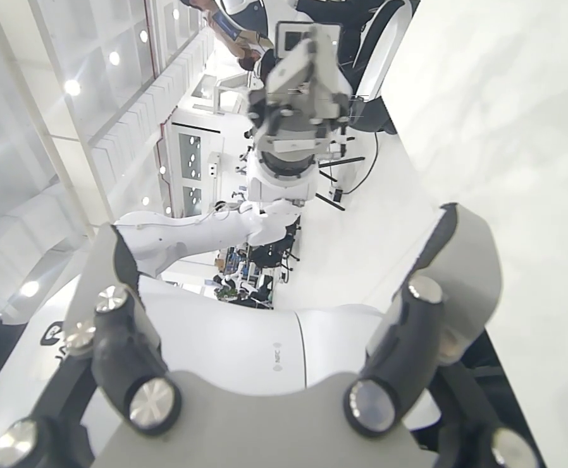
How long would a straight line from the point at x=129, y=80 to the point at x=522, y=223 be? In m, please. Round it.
6.12 meters

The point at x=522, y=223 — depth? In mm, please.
236 millimeters

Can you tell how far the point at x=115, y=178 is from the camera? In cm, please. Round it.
477 centimeters

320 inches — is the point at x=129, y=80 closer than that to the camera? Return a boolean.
true

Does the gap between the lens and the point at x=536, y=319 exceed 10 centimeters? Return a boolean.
true

